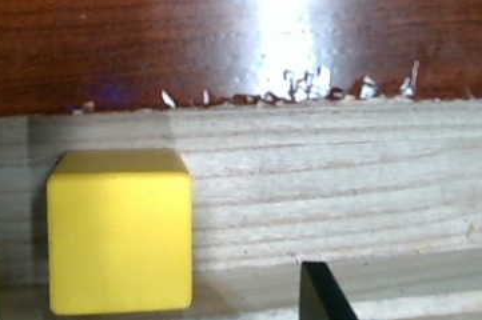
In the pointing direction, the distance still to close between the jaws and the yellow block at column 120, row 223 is 1 cm.
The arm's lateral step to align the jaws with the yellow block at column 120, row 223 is 1 cm left.
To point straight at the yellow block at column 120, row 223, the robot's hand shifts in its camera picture up.
